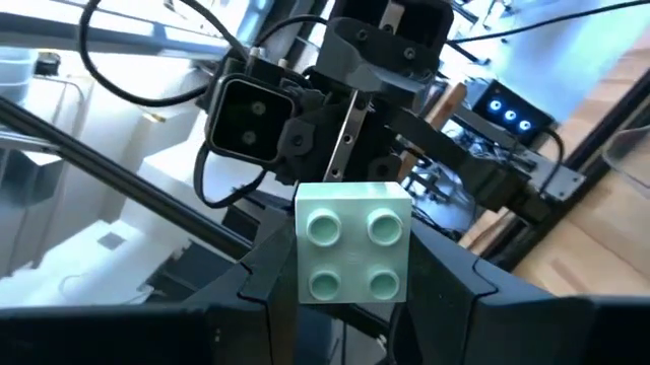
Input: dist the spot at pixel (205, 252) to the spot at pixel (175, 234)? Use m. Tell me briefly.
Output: Close to 0.68 meters.
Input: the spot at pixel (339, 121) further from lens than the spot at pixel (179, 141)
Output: No
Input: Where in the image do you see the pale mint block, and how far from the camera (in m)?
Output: (353, 257), 0.09 meters
